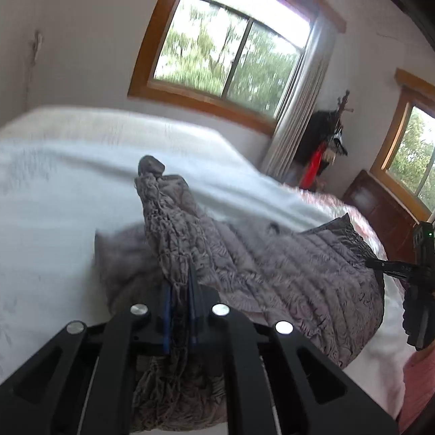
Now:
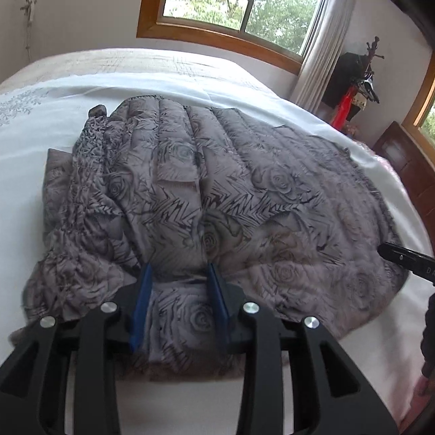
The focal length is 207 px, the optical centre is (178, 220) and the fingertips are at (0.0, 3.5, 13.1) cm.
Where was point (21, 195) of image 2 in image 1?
[65, 266]
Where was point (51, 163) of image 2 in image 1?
[102, 243]
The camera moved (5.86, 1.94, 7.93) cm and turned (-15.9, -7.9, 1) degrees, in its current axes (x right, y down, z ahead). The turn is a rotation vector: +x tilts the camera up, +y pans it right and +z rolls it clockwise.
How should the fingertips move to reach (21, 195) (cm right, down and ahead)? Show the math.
Same point in image 1: (65, 266)
Lens distortion: too large to triangulate
Depth: about 17.0 cm
Right of the camera: about -16.6 cm
Down from the camera: about -2.6 cm
From the fingertips = (right, down, depth) - fingertips = (-16.6, -2.6, 17.0) - (0.0, 3.5, 13.1) = (-16.6, -6.1, 3.9) cm
If I closed now, would that point be between the fingertips? no
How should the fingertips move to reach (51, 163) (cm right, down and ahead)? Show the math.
Same point in image 1: (102, 243)
Lens distortion: too large to triangulate
Depth: about 15.0 cm
Right of the camera: about -11.1 cm
Down from the camera: about -5.0 cm
From the fingertips = (right, down, depth) - fingertips = (-11.1, -5.0, 15.0) - (0.0, 3.5, 13.1) = (-11.1, -8.5, 1.9) cm
If I closed now, would that point be between the fingertips? no
